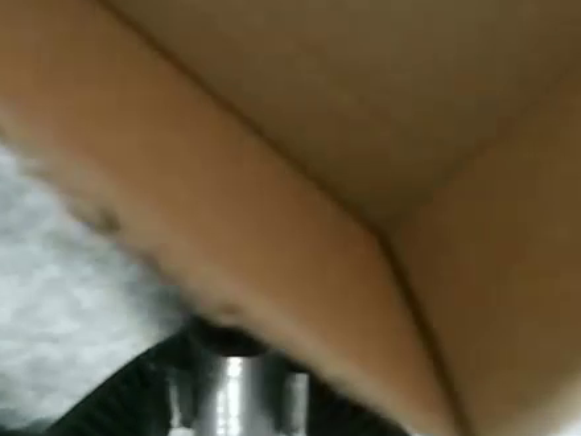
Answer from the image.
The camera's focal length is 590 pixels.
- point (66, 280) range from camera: 106 mm.
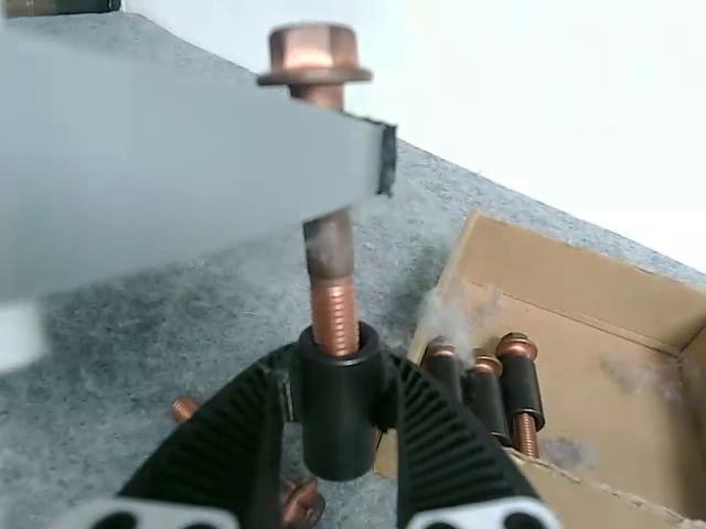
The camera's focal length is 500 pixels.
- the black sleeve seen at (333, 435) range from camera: 112 mm.
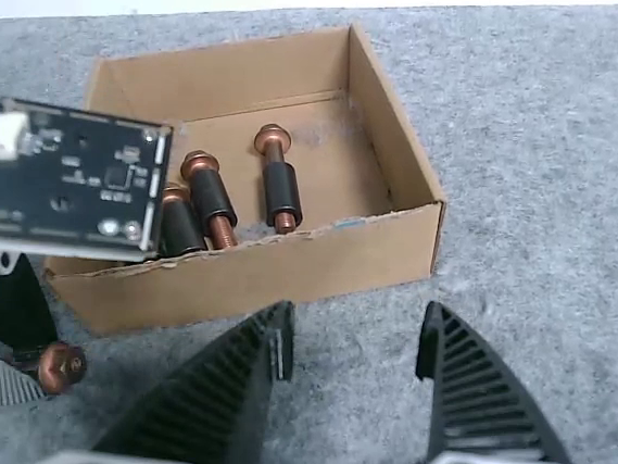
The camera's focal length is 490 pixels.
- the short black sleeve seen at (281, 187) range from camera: 255 mm.
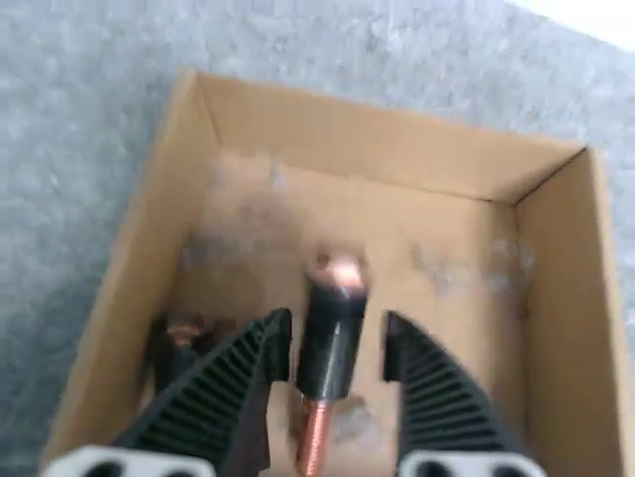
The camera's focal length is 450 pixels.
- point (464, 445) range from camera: 79 mm.
